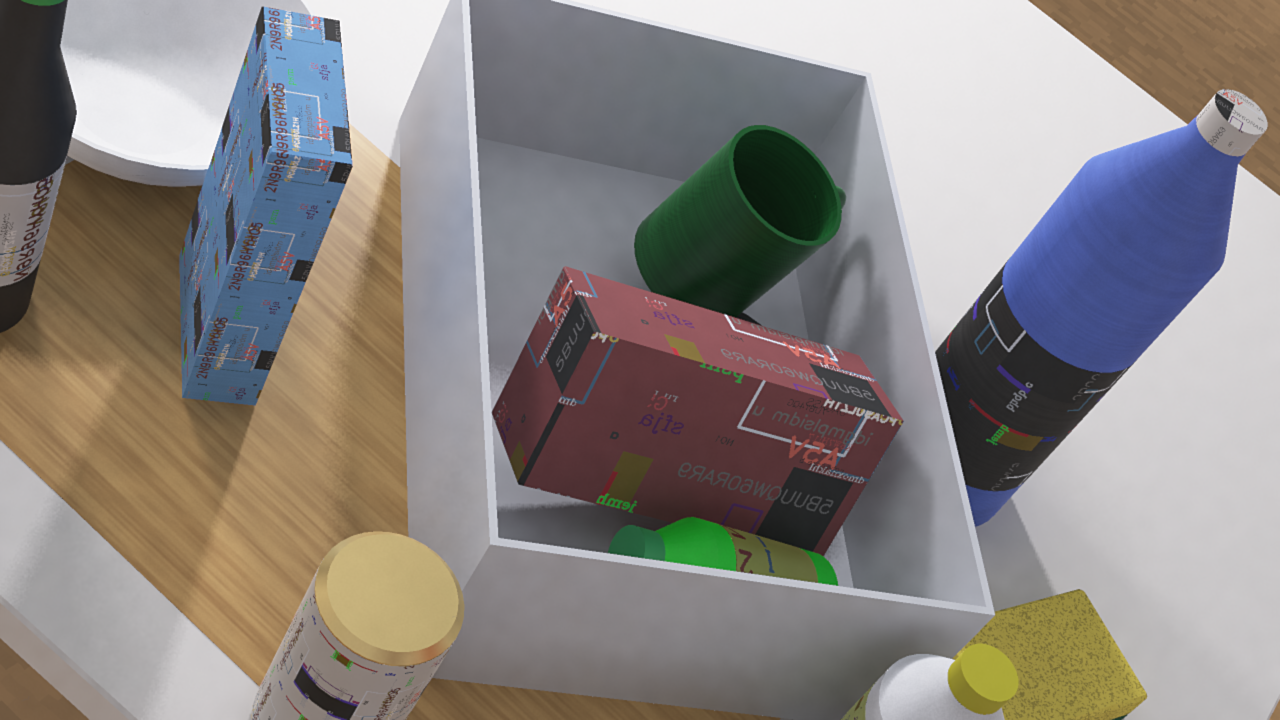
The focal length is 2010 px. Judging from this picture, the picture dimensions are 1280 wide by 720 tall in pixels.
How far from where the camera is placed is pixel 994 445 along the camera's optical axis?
111.8 cm

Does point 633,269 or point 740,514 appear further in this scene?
point 633,269

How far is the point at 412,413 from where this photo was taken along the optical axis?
106.0cm

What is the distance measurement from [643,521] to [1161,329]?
0.962ft

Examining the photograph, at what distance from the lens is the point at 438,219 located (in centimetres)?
107.7

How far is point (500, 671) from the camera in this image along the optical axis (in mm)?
981

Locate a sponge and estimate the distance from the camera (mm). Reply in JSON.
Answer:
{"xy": [1062, 661], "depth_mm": 1108}

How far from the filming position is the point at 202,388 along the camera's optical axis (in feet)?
3.346

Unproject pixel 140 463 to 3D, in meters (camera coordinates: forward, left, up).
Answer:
(0.991, 0.247, -0.051)

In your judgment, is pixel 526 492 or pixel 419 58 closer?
pixel 526 492

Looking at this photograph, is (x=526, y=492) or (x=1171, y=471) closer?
(x=526, y=492)

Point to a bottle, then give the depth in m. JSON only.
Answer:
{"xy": [1090, 294], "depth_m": 1.030}

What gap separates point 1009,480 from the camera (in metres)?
1.145

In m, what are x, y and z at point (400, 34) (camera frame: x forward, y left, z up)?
(1.257, 0.150, 0.204)

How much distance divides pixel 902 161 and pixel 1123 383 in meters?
0.212

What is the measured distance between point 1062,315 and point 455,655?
1.181ft

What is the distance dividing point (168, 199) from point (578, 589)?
34.8 centimetres

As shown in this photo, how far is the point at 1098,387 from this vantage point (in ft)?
3.550

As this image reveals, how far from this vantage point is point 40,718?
1.847m
